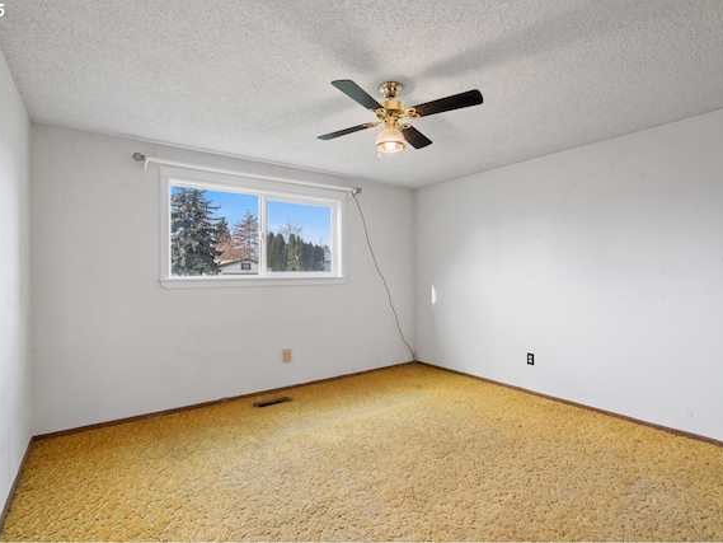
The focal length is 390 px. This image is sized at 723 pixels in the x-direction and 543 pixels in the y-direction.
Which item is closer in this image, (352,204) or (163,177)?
(163,177)

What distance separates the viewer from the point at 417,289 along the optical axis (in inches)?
194

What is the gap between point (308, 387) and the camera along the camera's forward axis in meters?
3.92

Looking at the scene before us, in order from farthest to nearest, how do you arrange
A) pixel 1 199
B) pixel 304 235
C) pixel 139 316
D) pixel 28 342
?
pixel 304 235, pixel 139 316, pixel 28 342, pixel 1 199

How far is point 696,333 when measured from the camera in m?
2.78

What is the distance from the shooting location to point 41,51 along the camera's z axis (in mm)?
1848

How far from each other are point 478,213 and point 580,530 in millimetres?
3071

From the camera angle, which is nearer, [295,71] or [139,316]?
[295,71]

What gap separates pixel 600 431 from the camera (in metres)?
2.86

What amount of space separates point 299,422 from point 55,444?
1630 millimetres

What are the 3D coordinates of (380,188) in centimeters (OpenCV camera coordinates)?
(22, -98, 465)

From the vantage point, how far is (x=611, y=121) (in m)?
2.84

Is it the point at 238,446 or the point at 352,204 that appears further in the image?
the point at 352,204

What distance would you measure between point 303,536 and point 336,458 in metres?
0.72

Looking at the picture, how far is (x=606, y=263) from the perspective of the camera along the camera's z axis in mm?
3254

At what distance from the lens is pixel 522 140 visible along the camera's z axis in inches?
127

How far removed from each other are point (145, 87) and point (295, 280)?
2147 millimetres

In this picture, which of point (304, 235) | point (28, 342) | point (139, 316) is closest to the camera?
point (28, 342)

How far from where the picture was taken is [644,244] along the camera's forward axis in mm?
3040

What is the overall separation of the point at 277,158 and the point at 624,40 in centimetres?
266

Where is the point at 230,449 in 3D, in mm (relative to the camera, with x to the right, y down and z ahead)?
(-856, 1159, 2531)

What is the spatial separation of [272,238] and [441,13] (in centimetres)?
268

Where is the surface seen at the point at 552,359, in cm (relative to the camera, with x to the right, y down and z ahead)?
(174, 80, 361)
